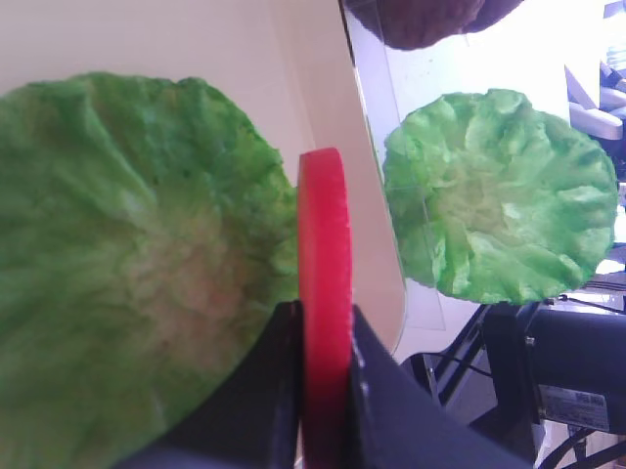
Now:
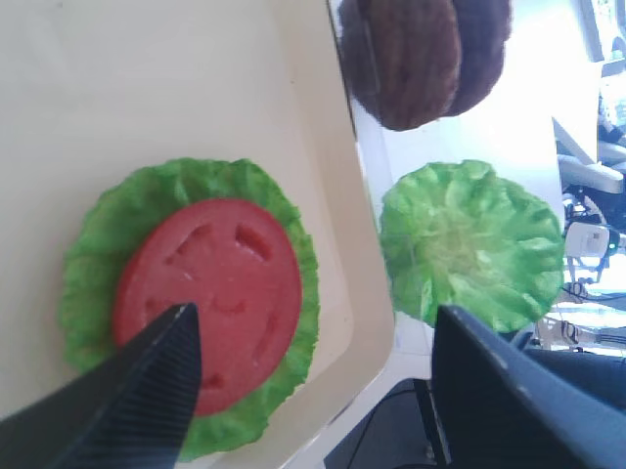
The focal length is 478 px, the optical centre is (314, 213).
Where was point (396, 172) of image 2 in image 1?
[403, 107]
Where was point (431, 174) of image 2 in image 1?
[447, 109]
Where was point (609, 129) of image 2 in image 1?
[608, 73]
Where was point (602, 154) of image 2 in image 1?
[602, 100]
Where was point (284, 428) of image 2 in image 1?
hidden
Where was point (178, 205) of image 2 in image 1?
[93, 144]
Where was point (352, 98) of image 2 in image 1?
[346, 9]
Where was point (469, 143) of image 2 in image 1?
[482, 78]
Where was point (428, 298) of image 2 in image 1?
[441, 261]
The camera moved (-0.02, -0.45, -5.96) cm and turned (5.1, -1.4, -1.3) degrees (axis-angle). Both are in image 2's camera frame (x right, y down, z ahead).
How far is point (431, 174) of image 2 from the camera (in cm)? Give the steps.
In image 1: (447, 109)
Lens distortion: small
Corrected for the turn = (447, 109) rotated by (-5.1, 1.4, 1.3) degrees = (459, 155)
Parallax in x = 459 − 431 = 28 px
Pixels from centre = 459 − 314 = 145 px
Depth = (focal length × move right − pixels from centre × move ahead) / parallax = (478 × (-0.02) − 145 × (-5.96)) / 28 = (-9.56 − (-864.2)) / 28 = 854.64 / 28 = 30.5 cm
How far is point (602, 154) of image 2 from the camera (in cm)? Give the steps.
In image 1: (602, 100)
Lens distortion: small
Corrected for the turn = (602, 100) rotated by (-5.1, 1.4, 1.3) degrees = (615, 149)
Parallax in x = 615 − 602 = 13 px
Pixels from centre = 615 − 314 = 301 px
Depth = (focal length × move right − pixels from centre × move ahead) / parallax = (478 × (-0.02) − 301 × (-5.96)) / 13 = (-9.56 − (-1793.96)) / 13 = 1784.4 / 13 = 137.3 cm
